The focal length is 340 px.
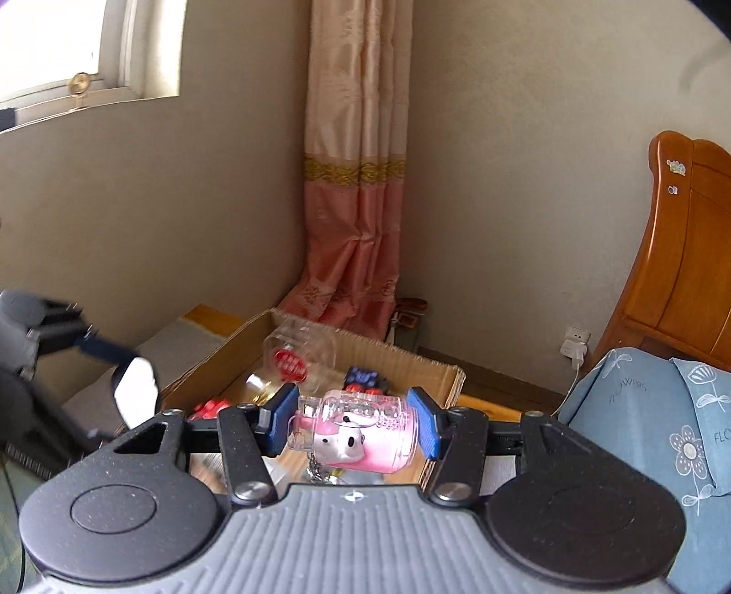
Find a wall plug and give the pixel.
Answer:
[574,350]

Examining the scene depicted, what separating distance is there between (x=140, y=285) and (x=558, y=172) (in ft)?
3.377

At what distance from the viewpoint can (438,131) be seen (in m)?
0.866

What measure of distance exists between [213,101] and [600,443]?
1058 mm

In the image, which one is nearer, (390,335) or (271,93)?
(271,93)

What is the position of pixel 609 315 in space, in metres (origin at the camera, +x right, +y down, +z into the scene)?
(0.813, 0.003, 0.863)

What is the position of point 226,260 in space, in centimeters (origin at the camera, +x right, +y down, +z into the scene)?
(-26.4, -11.2, 67.1)

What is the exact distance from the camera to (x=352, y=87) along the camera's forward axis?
0.579 metres

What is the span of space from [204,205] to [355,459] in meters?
0.587

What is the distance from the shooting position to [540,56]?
2.046 feet

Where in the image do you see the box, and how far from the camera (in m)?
[452, 375], 0.355 m

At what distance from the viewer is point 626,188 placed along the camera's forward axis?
2.224 feet

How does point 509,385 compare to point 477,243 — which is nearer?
point 477,243

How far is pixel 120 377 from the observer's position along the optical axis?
0.694ft

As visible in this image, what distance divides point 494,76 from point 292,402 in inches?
39.47

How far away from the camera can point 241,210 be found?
66.0cm

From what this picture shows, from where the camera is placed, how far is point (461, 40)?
696 mm

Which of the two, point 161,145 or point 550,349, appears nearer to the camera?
point 161,145

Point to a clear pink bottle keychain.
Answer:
[361,434]

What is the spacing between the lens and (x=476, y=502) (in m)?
0.053
